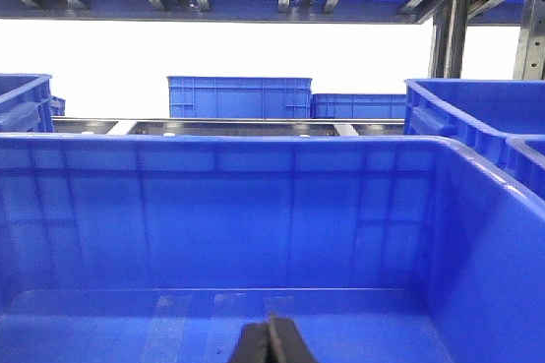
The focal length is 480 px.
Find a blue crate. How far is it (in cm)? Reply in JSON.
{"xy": [198, 97], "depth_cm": 125.4}
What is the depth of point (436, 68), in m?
1.582
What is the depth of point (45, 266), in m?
0.465
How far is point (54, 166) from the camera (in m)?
0.423
